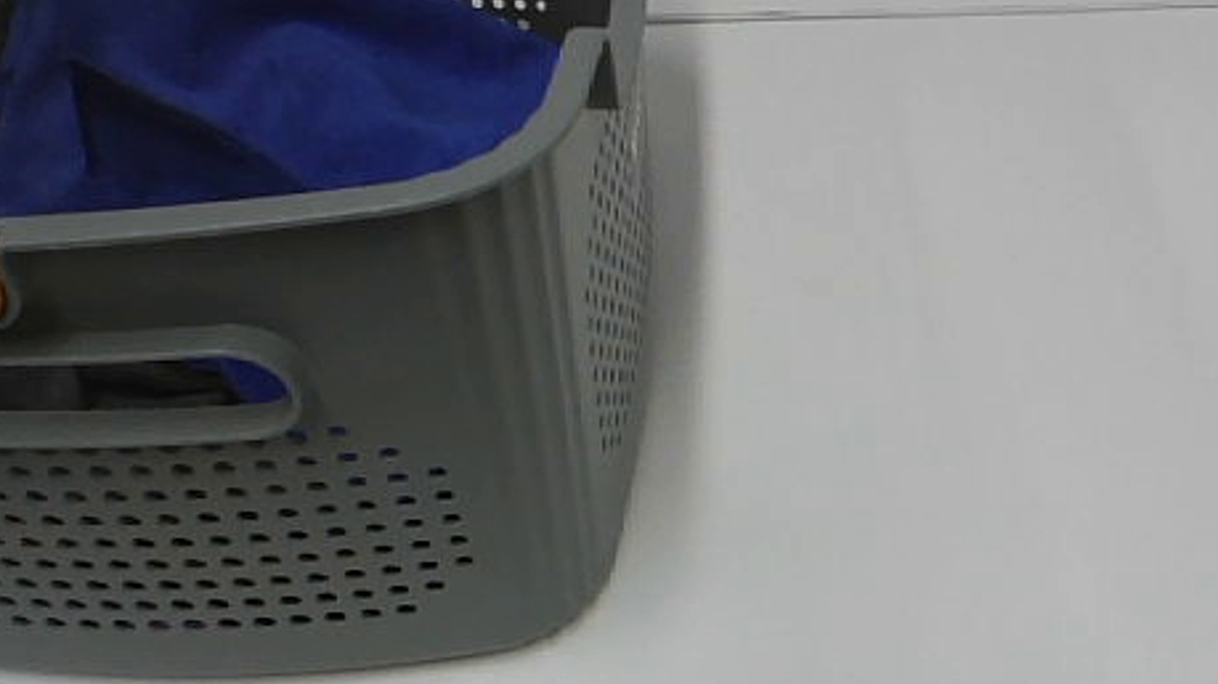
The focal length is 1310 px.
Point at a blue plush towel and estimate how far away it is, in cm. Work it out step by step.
Position in the image: (203, 51)
Endpoints: (4, 60), (512, 26)
Apparent size = sqrt((512 - 4)^2 + (60 - 26)^2) = 509 px
Actual size ≈ 18.9 cm
Depth = focal length * actual size / apparent size = 1310 * 18.9 / 509 = 48.6 cm
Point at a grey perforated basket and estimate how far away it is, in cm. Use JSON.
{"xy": [409, 510], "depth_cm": 34.8}
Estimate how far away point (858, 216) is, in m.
0.583
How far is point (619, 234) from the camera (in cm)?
39.4
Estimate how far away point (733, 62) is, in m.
0.664
